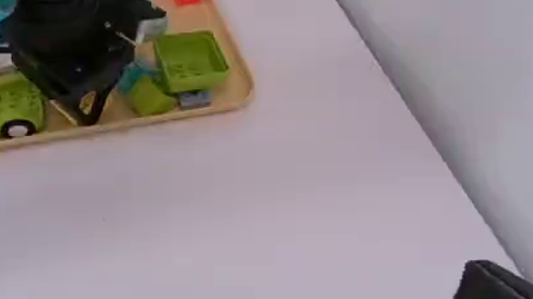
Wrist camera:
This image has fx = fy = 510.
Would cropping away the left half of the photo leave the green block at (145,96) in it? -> No
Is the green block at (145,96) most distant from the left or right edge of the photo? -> Right
